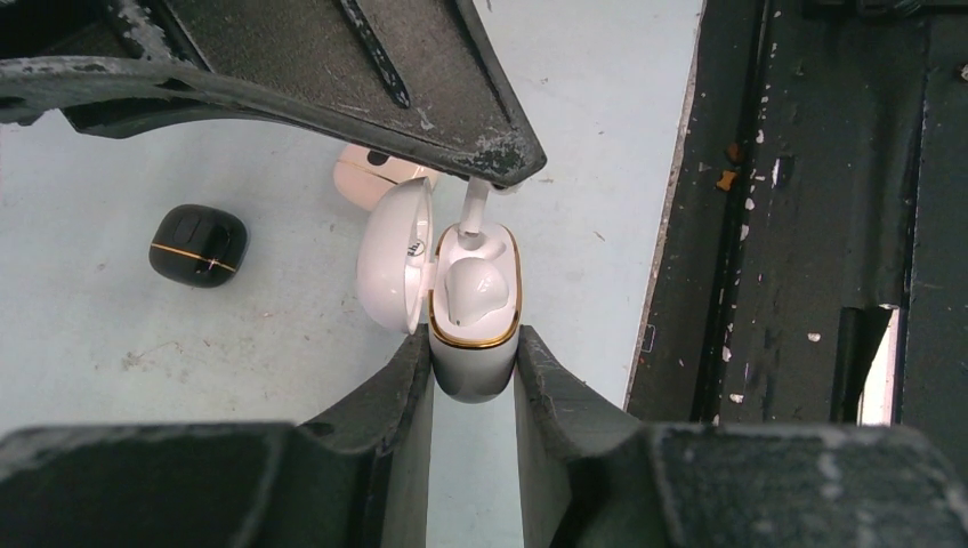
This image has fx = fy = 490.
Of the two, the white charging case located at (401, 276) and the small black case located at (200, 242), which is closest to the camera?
the white charging case

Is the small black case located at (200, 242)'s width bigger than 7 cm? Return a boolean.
false

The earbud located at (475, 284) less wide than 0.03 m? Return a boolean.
true

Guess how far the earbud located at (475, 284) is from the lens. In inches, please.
4.3 in

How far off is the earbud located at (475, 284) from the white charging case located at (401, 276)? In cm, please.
1.6 cm

